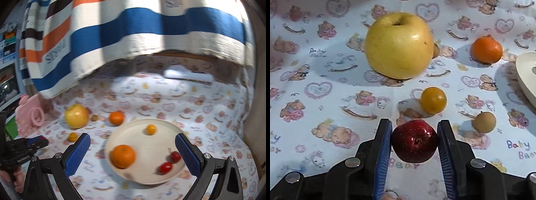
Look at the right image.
> What's the grasp width for the small yellow fruit at x=433, y=100?
1.2 inches
> Pick the farther one: the brown fruit at x=484, y=122 or the tangerine at x=487, y=50.
Looks like the tangerine.
> Could you tell me the width of the big yellow apple at x=399, y=49?
Best guess: 3.3 inches.
> Find the depth of the big yellow apple at x=399, y=49.
Maybe 8.4 inches.
